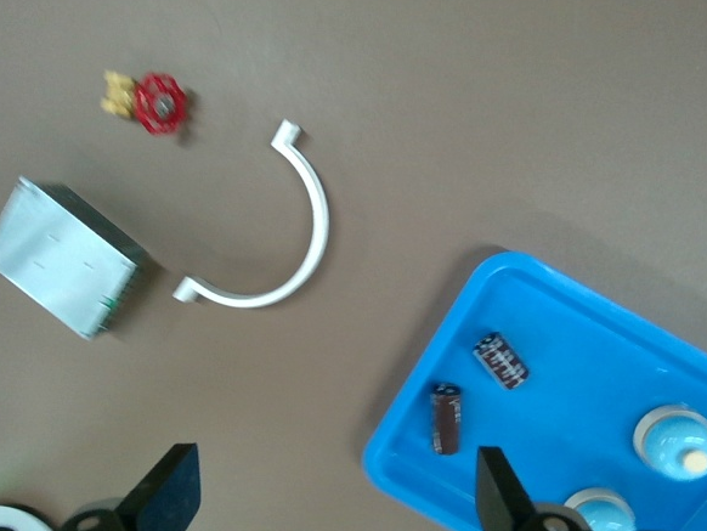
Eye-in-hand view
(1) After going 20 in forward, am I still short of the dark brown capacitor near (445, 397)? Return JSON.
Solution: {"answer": false}
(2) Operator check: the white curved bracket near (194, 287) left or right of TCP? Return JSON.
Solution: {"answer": "left"}
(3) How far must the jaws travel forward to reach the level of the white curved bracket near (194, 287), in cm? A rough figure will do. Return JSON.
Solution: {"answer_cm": 28}
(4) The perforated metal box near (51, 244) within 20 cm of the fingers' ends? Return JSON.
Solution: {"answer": false}
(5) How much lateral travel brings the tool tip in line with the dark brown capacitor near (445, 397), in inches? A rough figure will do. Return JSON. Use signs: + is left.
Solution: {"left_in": -3}
